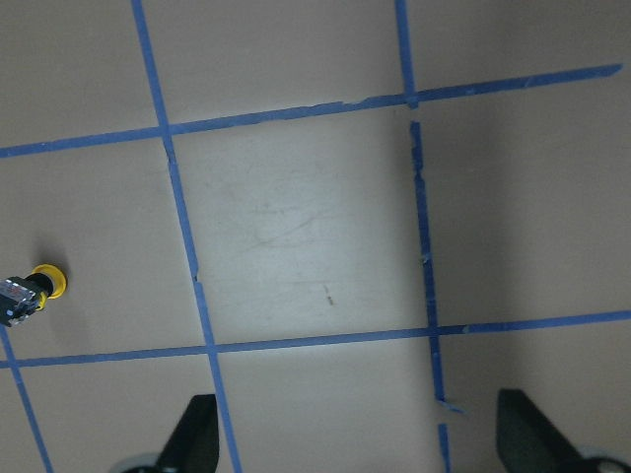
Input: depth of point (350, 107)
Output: About 17.0 in from the camera.
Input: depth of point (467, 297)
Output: About 18.4 in from the camera.
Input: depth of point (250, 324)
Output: About 19.5 in from the camera.
